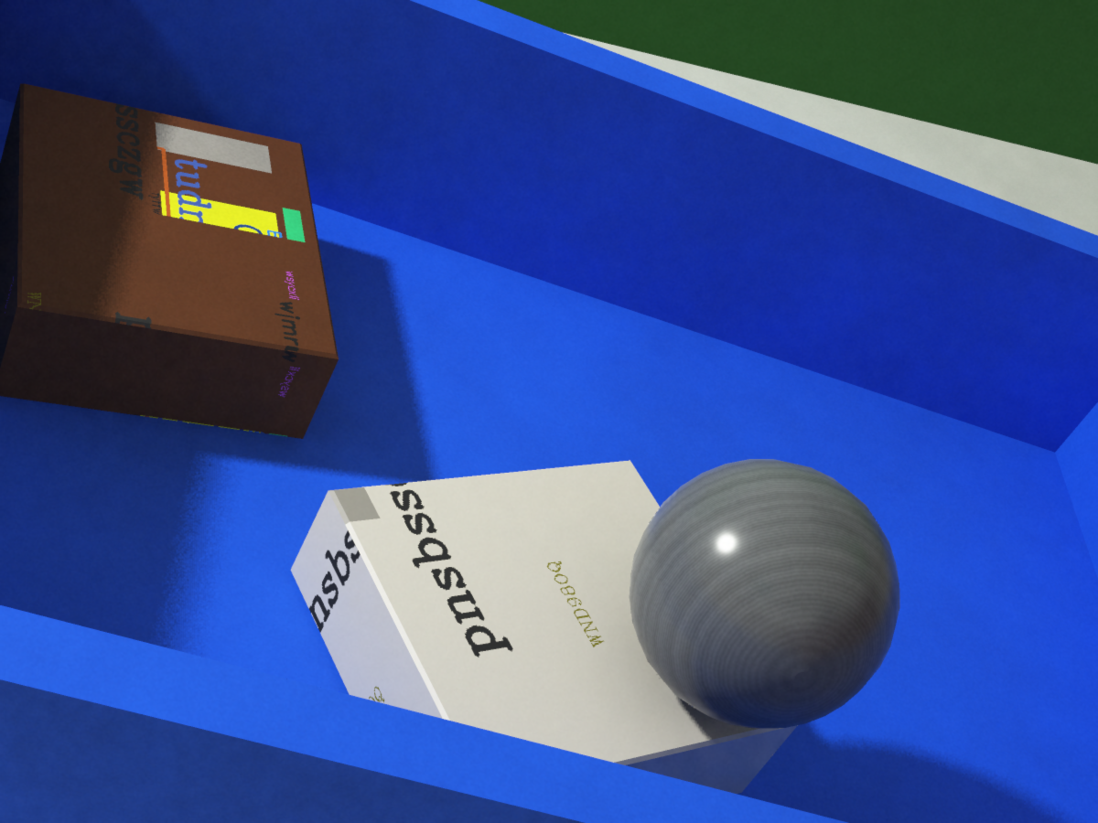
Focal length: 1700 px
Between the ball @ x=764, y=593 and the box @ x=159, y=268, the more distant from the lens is the box.
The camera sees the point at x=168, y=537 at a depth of 382 mm.
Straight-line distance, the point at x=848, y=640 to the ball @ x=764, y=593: 20 mm.
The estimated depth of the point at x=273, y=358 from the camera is 399 mm.
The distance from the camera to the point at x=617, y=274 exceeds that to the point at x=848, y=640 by 174 mm.
